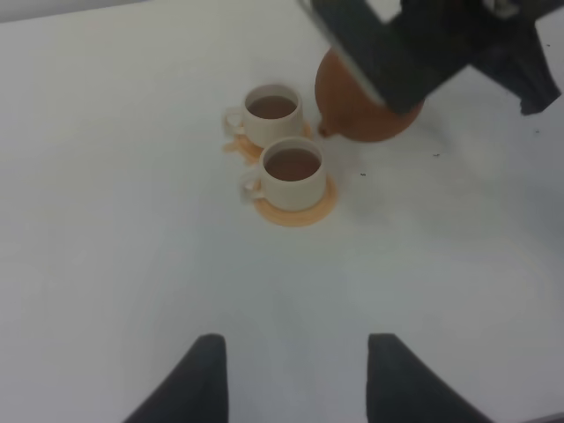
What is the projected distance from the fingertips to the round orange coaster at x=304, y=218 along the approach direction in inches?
9.2

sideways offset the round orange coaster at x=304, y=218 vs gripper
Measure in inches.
0.4 right

